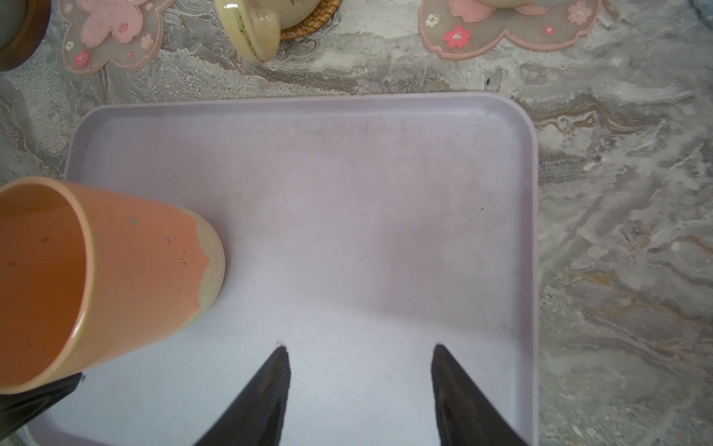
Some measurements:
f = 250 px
To get the rattan coaster located at (312, 23) straight ahead of the gripper, up or down in its camera view?
up
Do we move right or left to line up with the pink-flower coaster located at (501, 34)?
right
How far forward along the approach axis does the pink-flower coaster located at (501, 34) sit relative to the gripper's fingertips?
~15.4 cm
How much distance separates the camera from the rattan coaster located at (312, 23)?
~20.5 cm
Exercise: find the lateral displacement from the fingertips to the rattan coaster located at (312, 23).
left 3.9 cm
In the camera's picture, would you move the gripper up or down to point at the pink-flower coaster located at (501, 34)?
up
